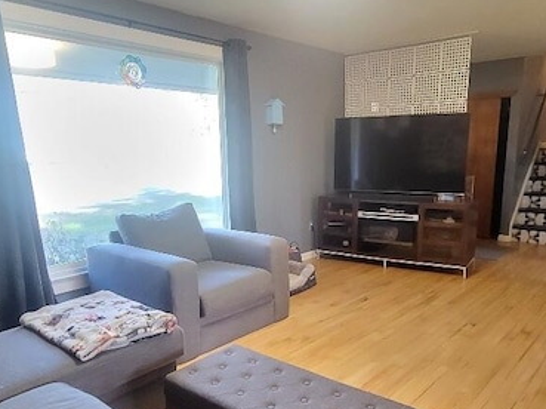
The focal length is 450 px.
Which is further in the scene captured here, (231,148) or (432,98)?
(432,98)

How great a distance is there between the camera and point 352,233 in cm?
478

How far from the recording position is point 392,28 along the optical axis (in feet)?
13.5

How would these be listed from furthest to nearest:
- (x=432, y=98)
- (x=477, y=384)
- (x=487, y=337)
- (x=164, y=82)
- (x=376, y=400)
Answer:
(x=432, y=98) → (x=164, y=82) → (x=487, y=337) → (x=477, y=384) → (x=376, y=400)

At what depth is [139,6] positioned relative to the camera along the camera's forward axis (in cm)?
330

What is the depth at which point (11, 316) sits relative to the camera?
103 inches

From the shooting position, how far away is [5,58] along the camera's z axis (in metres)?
2.55

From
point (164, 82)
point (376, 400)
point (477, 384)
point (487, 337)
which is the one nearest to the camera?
point (376, 400)

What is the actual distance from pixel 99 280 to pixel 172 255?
518mm

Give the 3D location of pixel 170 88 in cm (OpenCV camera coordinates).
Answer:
(-82, -92, 365)

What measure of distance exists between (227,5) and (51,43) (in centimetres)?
125

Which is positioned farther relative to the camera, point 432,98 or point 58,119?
point 432,98

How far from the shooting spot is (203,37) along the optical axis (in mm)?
3697

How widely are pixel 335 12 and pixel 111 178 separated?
2.14m

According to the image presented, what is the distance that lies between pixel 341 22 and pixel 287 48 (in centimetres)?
76

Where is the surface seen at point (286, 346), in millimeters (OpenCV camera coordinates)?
(84, 893, 2789)

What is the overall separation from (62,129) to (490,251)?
4.72 m

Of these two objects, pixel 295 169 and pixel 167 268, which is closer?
pixel 167 268

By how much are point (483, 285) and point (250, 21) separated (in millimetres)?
3058

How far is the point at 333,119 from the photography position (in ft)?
17.0

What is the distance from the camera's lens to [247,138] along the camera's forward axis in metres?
3.99

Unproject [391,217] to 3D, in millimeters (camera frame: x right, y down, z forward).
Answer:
(1206, 136, 4583)

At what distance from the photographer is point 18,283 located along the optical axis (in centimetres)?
260
